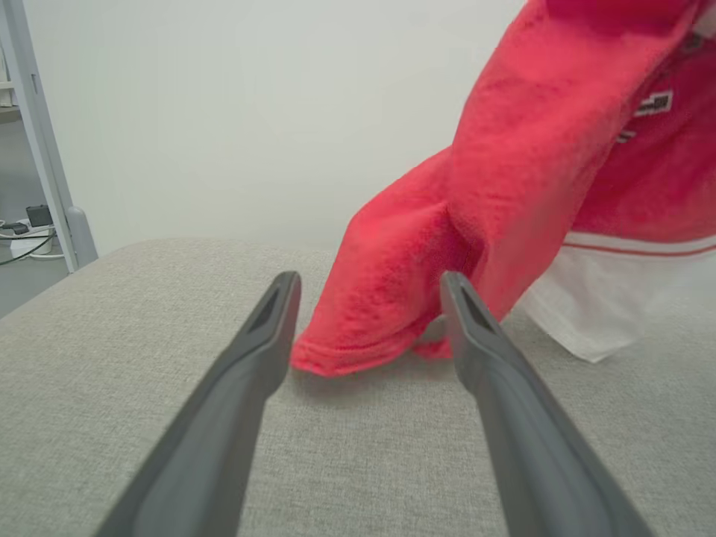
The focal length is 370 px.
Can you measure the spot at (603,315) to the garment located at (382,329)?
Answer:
16.2 cm
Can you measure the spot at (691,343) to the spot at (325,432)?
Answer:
33.1 cm
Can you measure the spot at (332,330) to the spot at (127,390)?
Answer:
14.1 cm
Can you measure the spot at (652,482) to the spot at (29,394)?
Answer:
38.7 cm
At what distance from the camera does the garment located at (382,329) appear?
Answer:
23.0 cm
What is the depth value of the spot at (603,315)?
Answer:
25.2 cm
